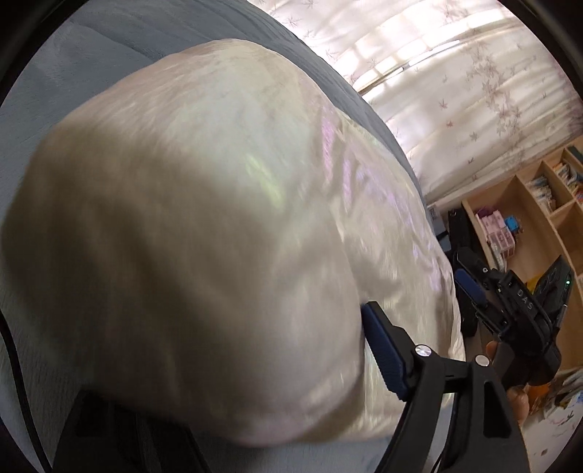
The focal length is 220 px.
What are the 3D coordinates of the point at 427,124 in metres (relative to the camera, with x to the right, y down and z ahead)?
(0.814, -0.736, 1.016)

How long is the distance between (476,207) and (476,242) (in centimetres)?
31.3

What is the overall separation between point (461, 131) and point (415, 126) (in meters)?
0.295

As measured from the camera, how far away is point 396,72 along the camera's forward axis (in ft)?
2.819

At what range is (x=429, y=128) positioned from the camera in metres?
1.033

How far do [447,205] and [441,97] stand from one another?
67.1 cm

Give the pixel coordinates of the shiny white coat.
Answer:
[204,218]

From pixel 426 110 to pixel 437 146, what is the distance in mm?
232

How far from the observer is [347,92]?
1.712 ft

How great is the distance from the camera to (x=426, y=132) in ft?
3.484

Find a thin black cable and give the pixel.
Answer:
(15,357)

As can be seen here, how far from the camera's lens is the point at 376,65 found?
87.4 cm

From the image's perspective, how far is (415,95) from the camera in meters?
0.911

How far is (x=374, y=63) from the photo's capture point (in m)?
0.863

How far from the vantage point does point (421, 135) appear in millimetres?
1091

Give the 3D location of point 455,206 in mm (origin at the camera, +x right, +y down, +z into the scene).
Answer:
(1040, -260, 1137)
